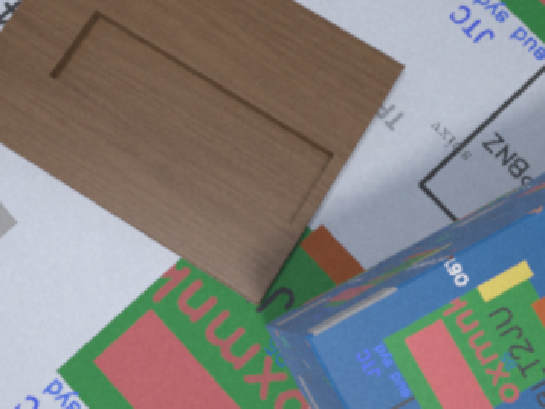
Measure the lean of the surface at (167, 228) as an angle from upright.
around 90°
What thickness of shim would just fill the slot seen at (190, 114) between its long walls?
around 4cm
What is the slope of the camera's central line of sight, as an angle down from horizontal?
around 78°
